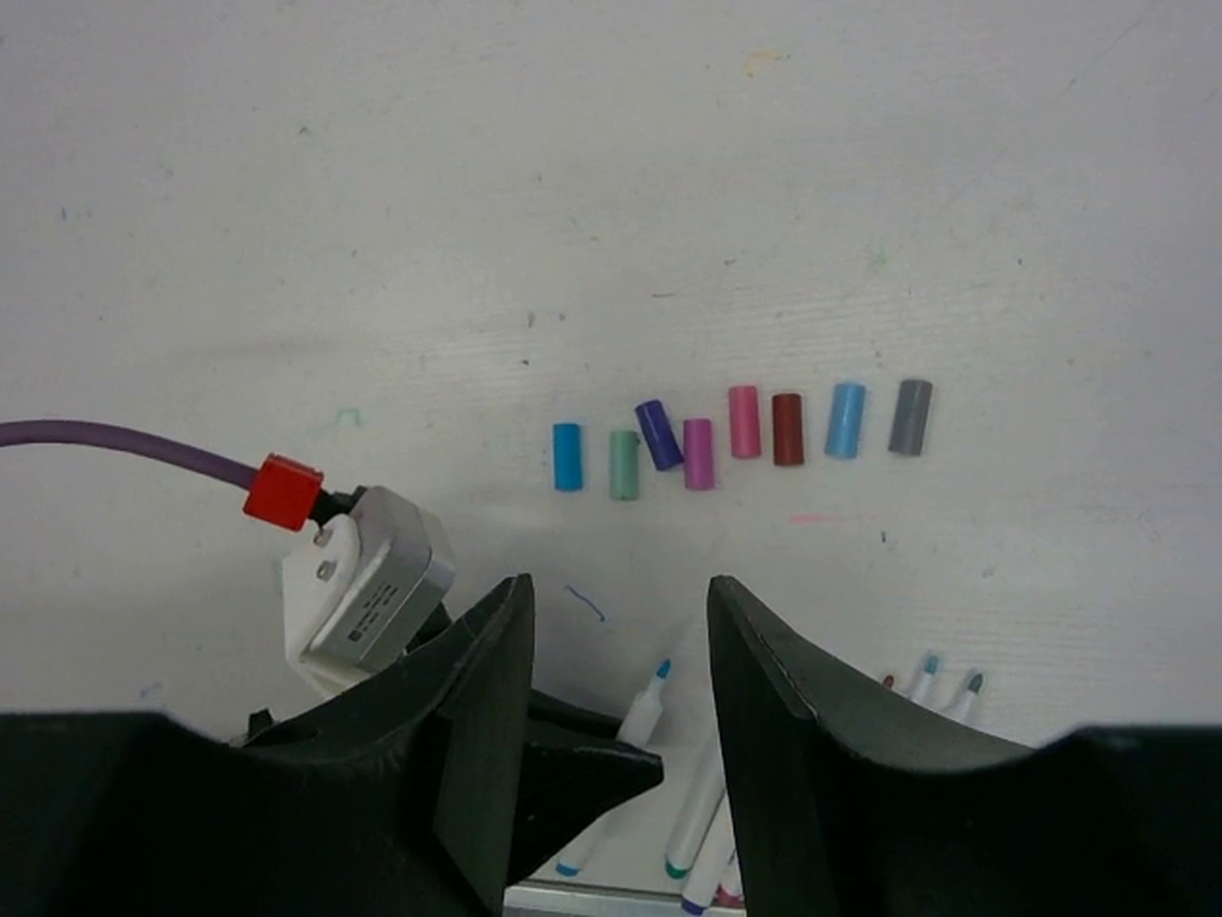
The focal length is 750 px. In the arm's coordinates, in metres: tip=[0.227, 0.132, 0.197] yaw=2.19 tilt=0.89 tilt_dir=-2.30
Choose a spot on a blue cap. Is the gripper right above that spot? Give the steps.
Blue cap: at (655, 425)
Going straight down, the gripper lands at: (735, 503)
Offset right in the image ≈ -0.034 m
Offset up in the image ≈ 0.034 m
Image right, in the arm's axes = (cos(yaw), sin(yaw)) = (cos(2.19), sin(2.19)) = (-0.580, 0.814)
Image up, in the arm's axes = (-sin(yaw), cos(yaw)) = (-0.814, -0.580)
Move = offset right × image right + offset up × image up = -0.034 × (-0.580, 0.814) + 0.034 × (-0.814, -0.580) = (-0.008, -0.047) m
New position = tip + move = (0.227, 0.132) + (-0.008, -0.047) = (0.219, 0.085) m
Distance to move = √((-0.008)² + (-0.047)²) = 0.048 m
Lined up (within 0.02 m)? 0.048 ≥ 0.02, so no
